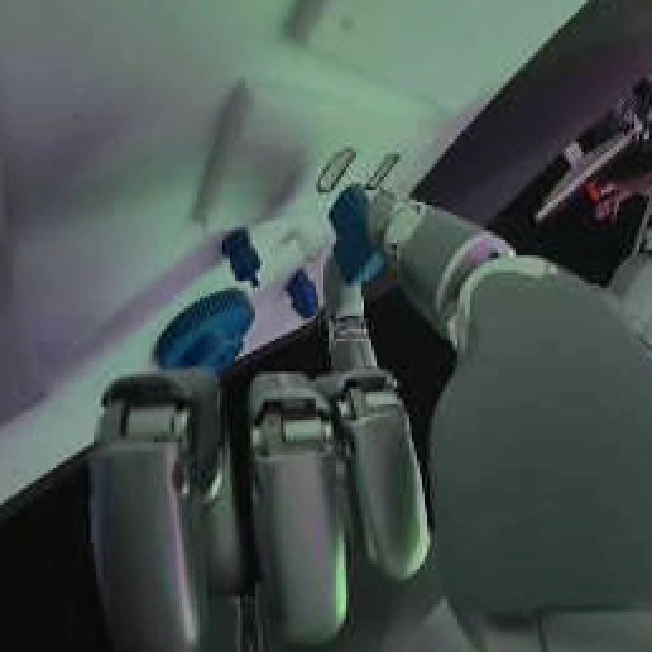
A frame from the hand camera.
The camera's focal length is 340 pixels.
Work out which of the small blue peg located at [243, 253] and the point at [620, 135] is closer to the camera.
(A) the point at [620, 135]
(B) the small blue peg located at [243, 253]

B

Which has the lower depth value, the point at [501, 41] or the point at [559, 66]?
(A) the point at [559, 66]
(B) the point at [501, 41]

B

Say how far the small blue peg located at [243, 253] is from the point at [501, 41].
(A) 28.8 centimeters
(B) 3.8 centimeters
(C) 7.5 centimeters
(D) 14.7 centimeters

D

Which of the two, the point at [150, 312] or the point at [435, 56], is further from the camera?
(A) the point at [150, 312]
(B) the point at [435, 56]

A

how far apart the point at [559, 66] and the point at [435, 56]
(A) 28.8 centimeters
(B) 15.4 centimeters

B

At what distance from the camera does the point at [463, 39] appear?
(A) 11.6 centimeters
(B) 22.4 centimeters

A

